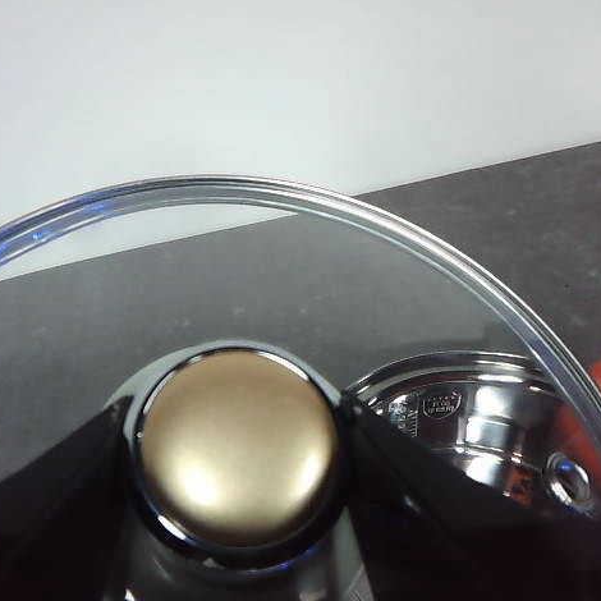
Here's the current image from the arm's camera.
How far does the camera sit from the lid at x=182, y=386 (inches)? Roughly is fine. 4 in
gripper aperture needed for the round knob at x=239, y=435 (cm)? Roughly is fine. 3 cm
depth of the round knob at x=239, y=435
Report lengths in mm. 101 mm
